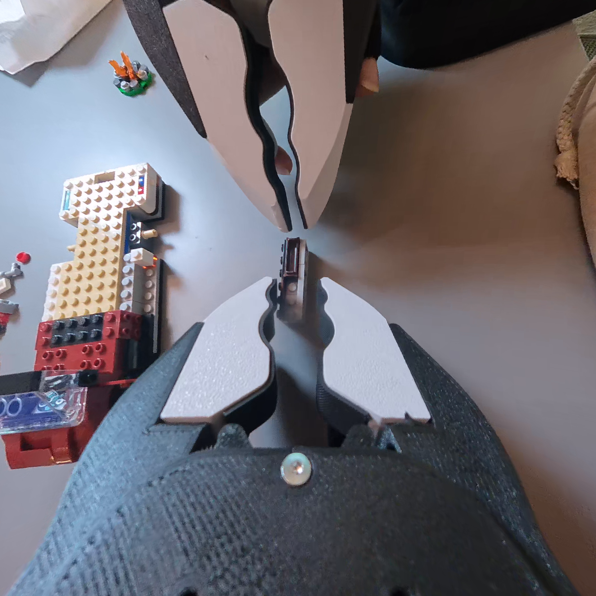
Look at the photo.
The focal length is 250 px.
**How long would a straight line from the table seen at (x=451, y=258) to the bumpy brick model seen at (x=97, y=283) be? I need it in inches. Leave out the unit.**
8.4

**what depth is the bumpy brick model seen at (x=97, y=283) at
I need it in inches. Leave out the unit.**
6.0

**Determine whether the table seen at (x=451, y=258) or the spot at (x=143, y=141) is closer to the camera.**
table seen at (x=451, y=258)

